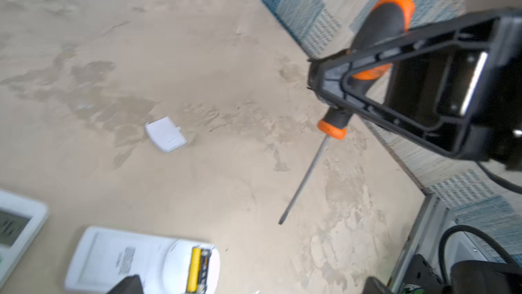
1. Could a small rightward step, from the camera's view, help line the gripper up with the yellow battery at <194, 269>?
no
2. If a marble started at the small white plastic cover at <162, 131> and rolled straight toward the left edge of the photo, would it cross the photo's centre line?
no
